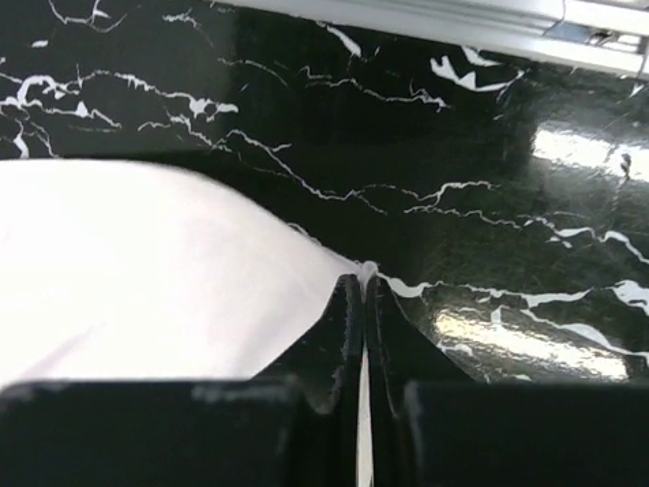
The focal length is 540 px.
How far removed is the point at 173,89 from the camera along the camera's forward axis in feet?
0.898

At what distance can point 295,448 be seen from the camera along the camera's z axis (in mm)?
38

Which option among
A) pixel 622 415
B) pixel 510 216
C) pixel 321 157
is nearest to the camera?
pixel 622 415

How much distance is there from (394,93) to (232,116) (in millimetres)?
83

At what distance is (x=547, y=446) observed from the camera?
0.031 metres

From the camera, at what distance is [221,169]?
0.915 ft

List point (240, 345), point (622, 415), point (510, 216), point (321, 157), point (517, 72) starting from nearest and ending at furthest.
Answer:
point (622, 415) < point (517, 72) < point (510, 216) < point (321, 157) < point (240, 345)

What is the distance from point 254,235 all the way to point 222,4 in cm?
11.0

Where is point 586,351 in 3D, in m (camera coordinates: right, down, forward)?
(0.127, 0.052, 0.249)

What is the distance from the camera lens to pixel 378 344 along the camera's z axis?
9.7 centimetres

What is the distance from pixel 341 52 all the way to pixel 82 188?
14.9cm

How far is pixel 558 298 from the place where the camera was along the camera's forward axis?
0.245 meters

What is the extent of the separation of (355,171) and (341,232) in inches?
1.28

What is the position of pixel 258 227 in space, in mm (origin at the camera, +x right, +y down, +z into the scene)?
(-32, -8, 264)

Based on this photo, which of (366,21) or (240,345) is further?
(240,345)

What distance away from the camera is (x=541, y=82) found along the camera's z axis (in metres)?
0.217

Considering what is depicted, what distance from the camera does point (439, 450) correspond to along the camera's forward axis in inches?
1.26

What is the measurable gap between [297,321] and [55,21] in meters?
0.200

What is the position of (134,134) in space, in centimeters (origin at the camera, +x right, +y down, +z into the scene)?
(-10.0, -5.8, 29.0)

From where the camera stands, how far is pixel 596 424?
3.2 cm

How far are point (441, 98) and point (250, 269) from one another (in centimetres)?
12.4

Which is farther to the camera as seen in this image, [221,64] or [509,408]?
[221,64]

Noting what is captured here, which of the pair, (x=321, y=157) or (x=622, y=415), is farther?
(x=321, y=157)
